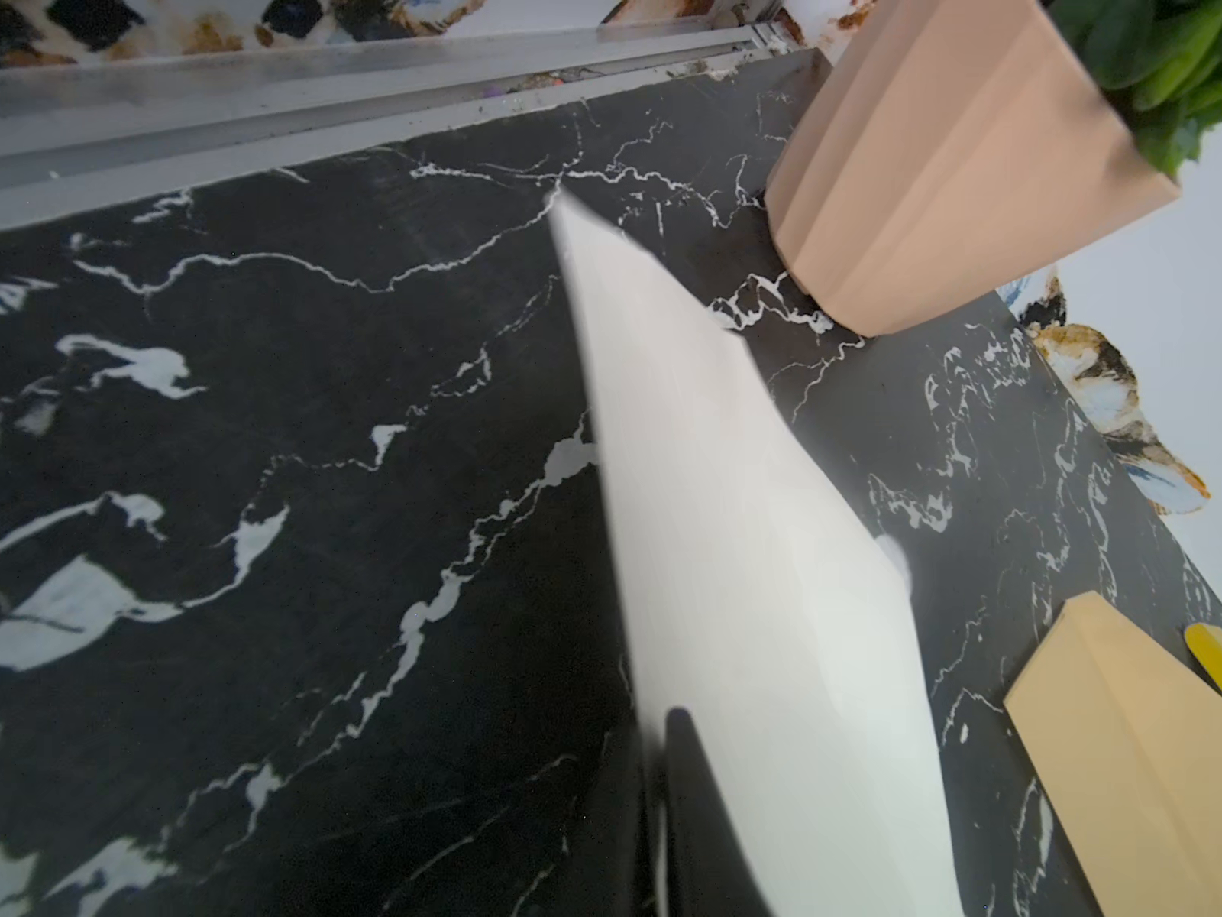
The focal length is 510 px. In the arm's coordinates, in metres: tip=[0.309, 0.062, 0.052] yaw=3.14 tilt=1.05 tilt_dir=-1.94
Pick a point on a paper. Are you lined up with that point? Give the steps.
Paper: pixel (1178, 797)
Where the gripper would land if it went straight down: (563, 736)
Offset right in the picture ≈ 0.335 m
Offset up in the picture ≈ -0.028 m
Picture right, in the arm's axes = (cos(yaw), sin(yaw)) = (cos(3.14), sin(3.14)) = (-1.000, 0.002)
Picture up, in the arm's axes = (-sin(yaw), cos(yaw)) = (-0.002, -1.000)
Move = offset right × picture right + offset up × picture up = 0.335 × (-1.000, 0.002) + (-0.028) × (-0.002, -1.000) = (-0.335, 0.029) m
New position = tip + move = (0.309, 0.062) + (-0.335, 0.029) = (-0.026, 0.091) m
Distance to move = √((-0.335)² + 0.029²) = 0.336 m
Lined up (within 0.02 m)? 0.336 ≥ 0.02, so no
